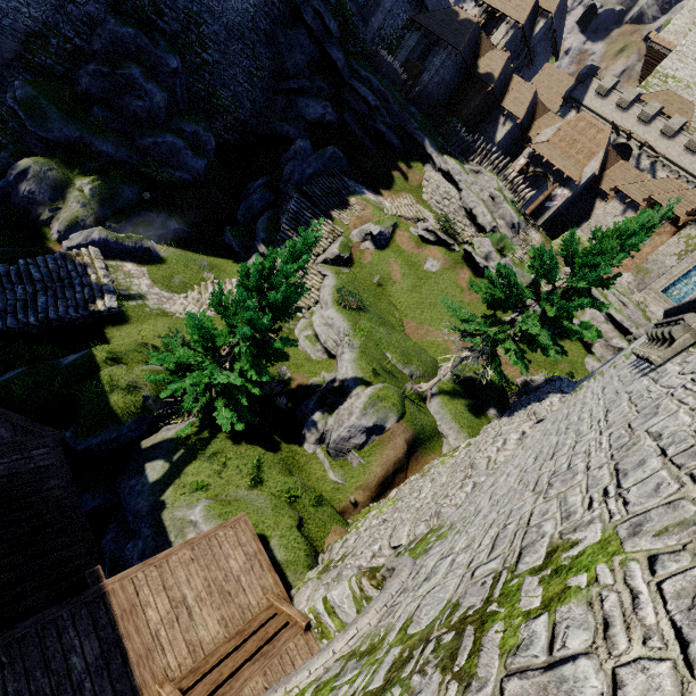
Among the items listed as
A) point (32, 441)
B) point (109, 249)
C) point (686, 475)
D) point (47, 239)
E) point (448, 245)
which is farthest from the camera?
point (448, 245)

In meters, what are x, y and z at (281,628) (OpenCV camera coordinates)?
(-1.45, 6.09, 7.83)

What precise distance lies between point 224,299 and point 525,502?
10.6m

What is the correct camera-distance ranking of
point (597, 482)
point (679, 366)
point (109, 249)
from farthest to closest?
point (109, 249) > point (679, 366) > point (597, 482)

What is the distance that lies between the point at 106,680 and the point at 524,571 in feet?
22.6

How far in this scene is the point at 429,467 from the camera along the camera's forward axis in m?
12.9

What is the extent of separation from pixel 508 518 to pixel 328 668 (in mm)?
2756

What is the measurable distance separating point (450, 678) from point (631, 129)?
58317mm

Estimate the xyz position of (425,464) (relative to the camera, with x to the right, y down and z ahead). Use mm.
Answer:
(2887, 4346, 13508)

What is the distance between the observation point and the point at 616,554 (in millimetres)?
2299

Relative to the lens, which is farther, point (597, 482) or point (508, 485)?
point (508, 485)

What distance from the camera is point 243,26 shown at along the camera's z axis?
25036mm

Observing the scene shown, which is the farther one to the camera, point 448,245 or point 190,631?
point 448,245

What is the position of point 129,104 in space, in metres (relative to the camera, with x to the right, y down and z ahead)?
(-12.69, -14.10, 21.12)

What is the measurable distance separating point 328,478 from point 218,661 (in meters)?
6.38

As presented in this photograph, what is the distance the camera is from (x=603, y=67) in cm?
7565

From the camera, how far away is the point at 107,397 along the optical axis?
1170 centimetres

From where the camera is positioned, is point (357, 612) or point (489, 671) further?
point (357, 612)

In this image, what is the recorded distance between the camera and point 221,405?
1217 cm

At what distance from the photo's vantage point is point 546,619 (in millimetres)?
2181

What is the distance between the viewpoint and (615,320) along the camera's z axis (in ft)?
82.3

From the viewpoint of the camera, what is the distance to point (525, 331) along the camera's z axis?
13435mm

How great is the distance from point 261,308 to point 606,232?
12043 mm
